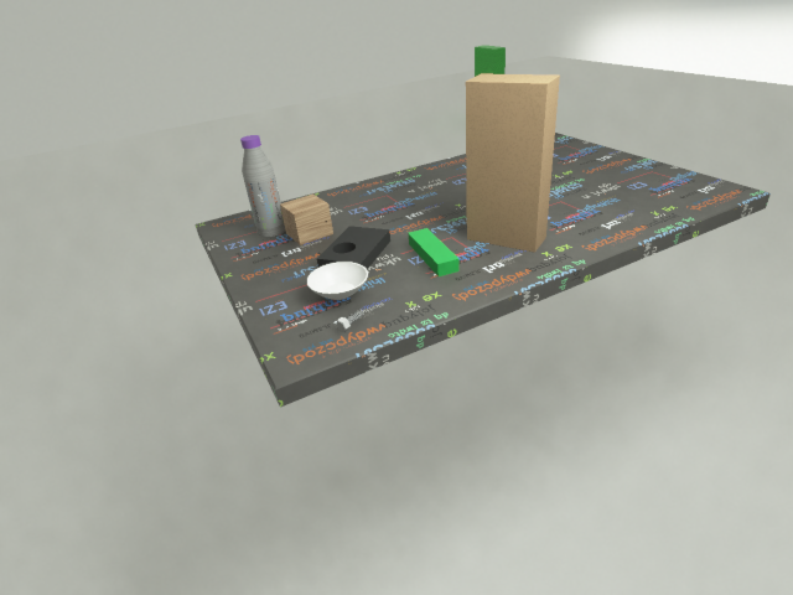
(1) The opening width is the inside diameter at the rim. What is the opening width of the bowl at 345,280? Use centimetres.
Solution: 7.9cm
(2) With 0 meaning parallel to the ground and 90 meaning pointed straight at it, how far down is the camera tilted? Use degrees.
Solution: 33 degrees
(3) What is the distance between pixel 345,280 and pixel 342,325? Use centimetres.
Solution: 11.5cm
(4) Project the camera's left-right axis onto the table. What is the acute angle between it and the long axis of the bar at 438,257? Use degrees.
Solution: 70 degrees
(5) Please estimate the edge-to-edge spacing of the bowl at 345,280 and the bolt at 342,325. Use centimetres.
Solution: 2.9cm
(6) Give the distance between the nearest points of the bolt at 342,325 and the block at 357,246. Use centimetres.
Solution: 10.1cm
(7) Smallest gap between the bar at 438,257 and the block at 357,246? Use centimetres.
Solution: 3.3cm
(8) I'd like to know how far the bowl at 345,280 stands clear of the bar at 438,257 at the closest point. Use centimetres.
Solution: 9.6cm
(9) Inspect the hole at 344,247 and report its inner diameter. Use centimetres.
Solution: 3.6cm
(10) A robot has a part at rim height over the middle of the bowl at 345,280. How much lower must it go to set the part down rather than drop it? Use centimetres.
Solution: 2.2cm
